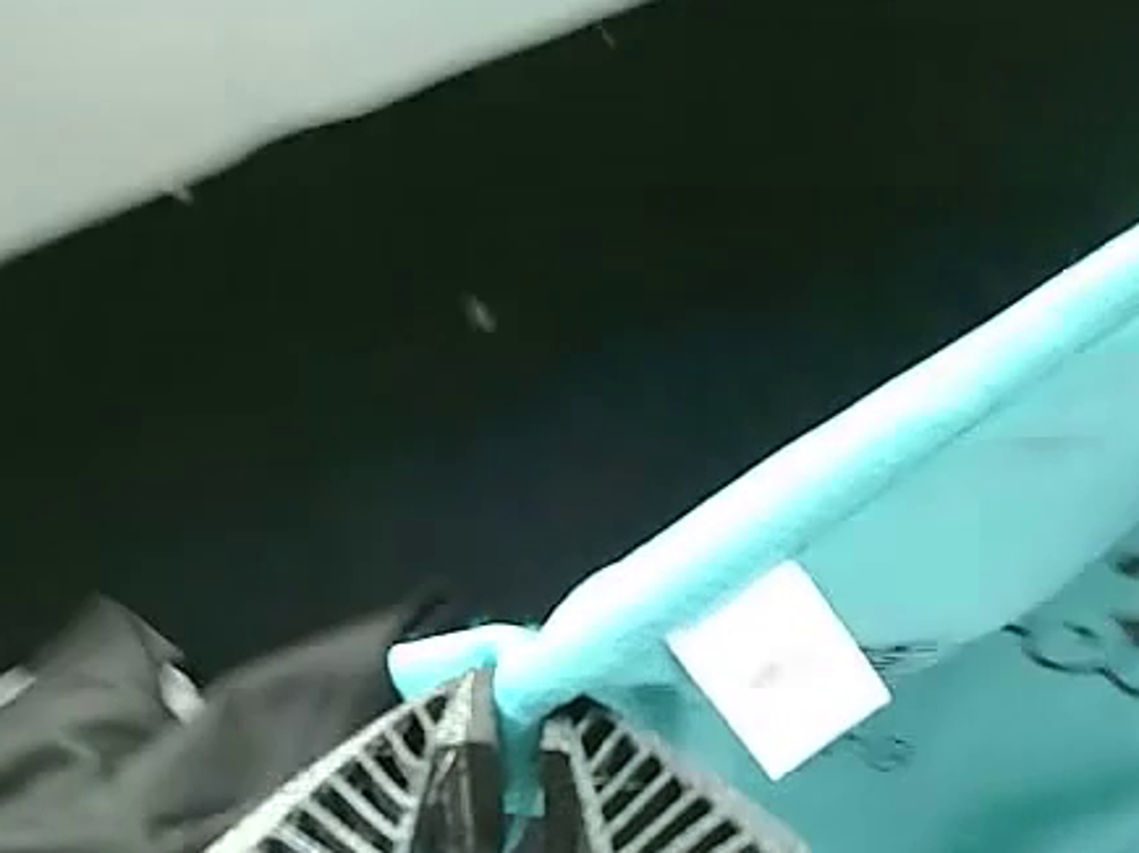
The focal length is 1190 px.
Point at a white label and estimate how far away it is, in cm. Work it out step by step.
Pixel: (773, 668)
Endpoints: (731, 602), (832, 743)
Span in the image = √((832 − 731)² + (743 − 602)²) = 173 px
Actual span ≈ 1.9 cm
Distance = focal length × actual span ÷ span in the image = 1190 × 1.9 ÷ 173 = 13.1 cm
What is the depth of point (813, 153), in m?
0.48
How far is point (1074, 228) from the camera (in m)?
0.44
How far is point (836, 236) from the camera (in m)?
0.47
